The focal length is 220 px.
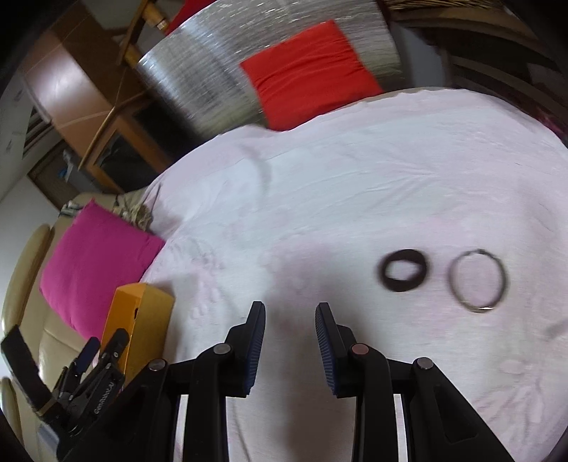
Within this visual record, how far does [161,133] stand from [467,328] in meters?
1.12

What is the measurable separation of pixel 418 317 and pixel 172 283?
0.40 meters

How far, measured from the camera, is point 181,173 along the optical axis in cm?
56.8

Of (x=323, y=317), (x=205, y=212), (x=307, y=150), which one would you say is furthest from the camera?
(x=205, y=212)

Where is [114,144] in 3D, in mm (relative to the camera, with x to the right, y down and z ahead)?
(-757, -464, 646)

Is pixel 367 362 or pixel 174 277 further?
pixel 174 277

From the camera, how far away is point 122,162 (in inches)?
29.08

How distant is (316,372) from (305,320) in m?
0.06

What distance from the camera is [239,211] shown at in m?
0.39

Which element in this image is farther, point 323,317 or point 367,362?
point 323,317

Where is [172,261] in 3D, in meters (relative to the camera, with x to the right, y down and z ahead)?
(-0.244, 0.023, 0.419)

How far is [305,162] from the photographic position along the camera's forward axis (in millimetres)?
380

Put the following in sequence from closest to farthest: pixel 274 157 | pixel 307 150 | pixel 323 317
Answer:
pixel 323 317, pixel 307 150, pixel 274 157

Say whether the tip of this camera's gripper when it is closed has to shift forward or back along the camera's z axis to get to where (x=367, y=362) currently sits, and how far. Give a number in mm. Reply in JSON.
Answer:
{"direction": "back", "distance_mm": 61}

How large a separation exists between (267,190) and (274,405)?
0.33 metres

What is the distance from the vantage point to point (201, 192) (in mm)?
528

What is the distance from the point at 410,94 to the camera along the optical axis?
37.4 cm

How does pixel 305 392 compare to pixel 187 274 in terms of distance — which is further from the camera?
pixel 187 274

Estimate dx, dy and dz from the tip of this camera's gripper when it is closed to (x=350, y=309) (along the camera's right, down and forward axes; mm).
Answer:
(58, 19, 65)

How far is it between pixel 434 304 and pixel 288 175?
1.038 feet

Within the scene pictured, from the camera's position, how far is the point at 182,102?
740 millimetres

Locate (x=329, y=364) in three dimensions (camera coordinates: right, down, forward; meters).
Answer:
(0.017, 0.046, 0.079)

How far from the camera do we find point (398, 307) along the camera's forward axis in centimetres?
17.1

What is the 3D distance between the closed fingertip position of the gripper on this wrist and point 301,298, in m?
0.10

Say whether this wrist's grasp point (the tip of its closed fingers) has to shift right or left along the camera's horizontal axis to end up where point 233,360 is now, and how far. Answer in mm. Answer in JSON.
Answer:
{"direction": "left", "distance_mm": 22}

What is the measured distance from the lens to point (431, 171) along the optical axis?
226 mm

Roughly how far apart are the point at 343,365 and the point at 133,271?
22.81 inches
